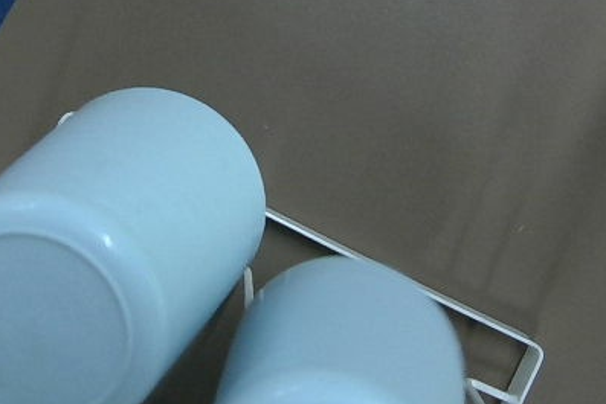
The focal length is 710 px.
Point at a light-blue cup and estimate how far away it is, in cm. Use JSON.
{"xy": [75, 276], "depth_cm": 14.9}
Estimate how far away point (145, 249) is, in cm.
15.3
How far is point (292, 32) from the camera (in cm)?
31.3
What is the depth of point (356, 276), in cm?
19.6
